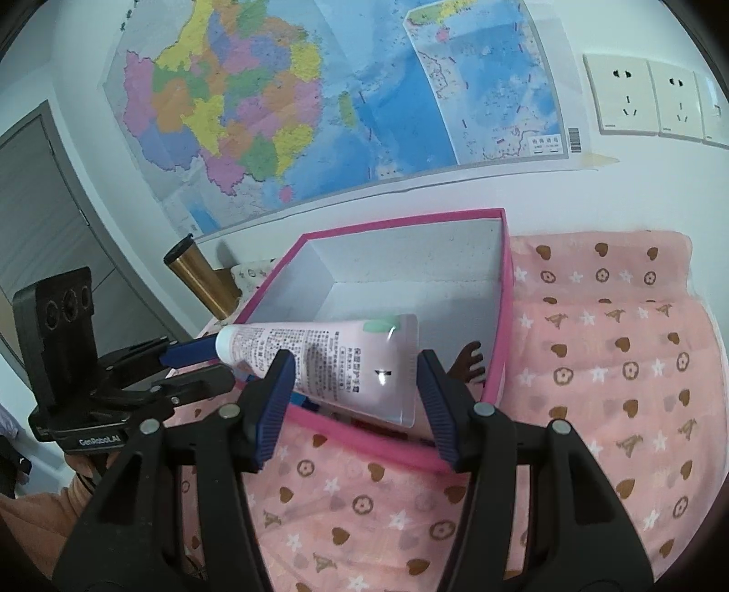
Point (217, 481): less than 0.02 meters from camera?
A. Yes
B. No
B
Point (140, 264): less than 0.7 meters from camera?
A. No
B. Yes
A
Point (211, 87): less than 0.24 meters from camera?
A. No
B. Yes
A
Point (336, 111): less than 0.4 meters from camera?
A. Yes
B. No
A
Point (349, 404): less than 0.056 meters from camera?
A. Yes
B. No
B
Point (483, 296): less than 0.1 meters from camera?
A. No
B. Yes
A
